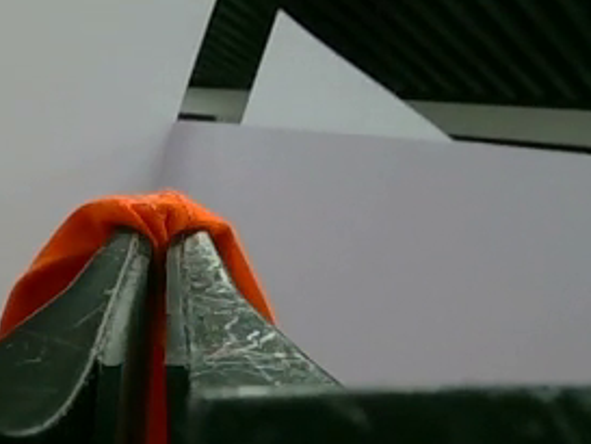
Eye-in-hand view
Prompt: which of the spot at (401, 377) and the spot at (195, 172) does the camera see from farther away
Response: the spot at (195, 172)

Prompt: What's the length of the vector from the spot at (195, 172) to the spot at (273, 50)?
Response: 29 cm

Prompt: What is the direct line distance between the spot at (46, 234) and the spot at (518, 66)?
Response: 275 cm

